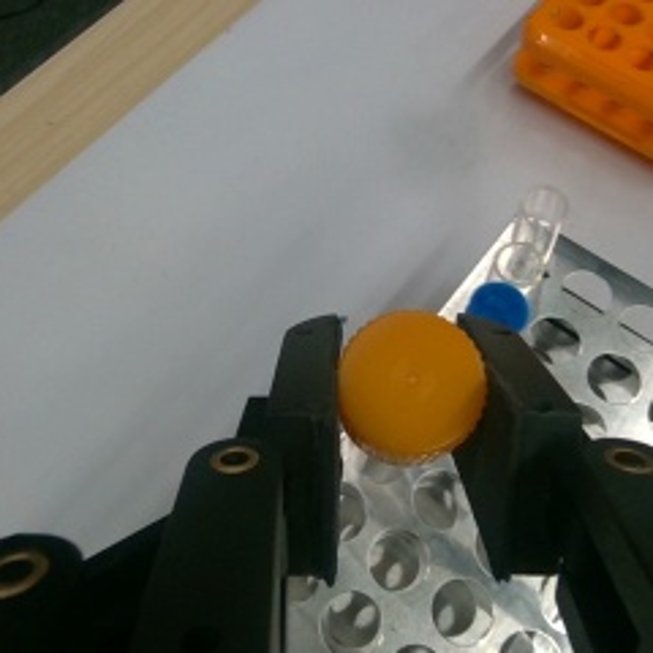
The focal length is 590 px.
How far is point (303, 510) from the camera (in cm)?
7.8
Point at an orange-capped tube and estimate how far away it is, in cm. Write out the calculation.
Position in the image: (412, 374)
Endpoints: (412, 311), (412, 463)
Span in the image = 463 − 311 = 152 px
Real span ≈ 2.3 cm
Distance = focal length × real span ÷ span in the image = 590 × 2.3 ÷ 152 = 8.9 cm
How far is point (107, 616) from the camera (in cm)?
6.2
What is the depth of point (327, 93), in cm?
35.0
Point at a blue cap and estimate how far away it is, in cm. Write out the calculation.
Position in the image: (496, 303)
Endpoints: (474, 293), (528, 312)
Span in the image = √((528 − 474)² + (312 − 293)²) = 57 px
Real span ≈ 1.5 cm
Distance = focal length × real span ÷ span in the image = 590 × 1.5 ÷ 57 = 15.5 cm
